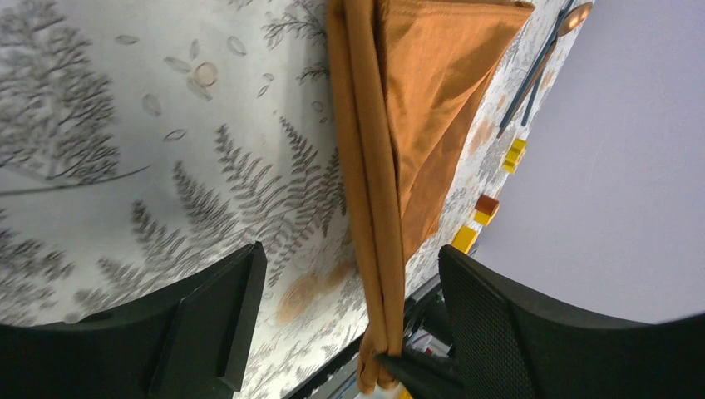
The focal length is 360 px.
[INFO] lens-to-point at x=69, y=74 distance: 85 millimetres.
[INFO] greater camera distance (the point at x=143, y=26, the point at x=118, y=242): The point at x=118, y=242.
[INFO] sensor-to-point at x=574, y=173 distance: 737 millimetres.
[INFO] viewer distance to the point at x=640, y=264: 701 millimetres.
